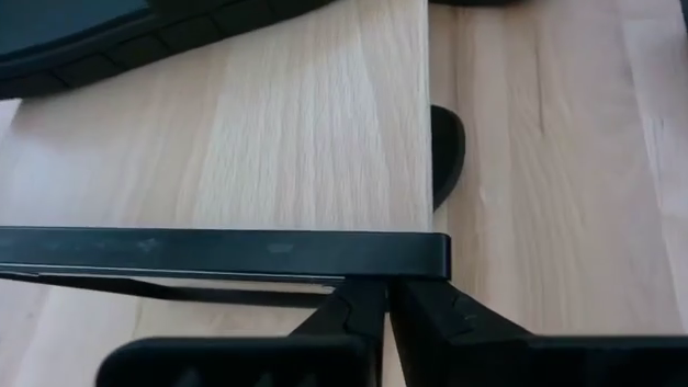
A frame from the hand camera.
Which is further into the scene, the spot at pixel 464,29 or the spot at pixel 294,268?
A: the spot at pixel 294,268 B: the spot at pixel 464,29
B
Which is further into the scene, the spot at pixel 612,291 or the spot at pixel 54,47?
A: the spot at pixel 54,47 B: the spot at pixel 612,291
B
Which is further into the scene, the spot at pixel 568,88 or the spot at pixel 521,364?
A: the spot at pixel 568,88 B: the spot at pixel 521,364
A
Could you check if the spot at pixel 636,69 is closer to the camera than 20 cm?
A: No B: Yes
A
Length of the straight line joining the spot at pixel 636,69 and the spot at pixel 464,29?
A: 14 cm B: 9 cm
A
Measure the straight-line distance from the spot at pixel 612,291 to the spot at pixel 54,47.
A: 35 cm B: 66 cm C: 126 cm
A
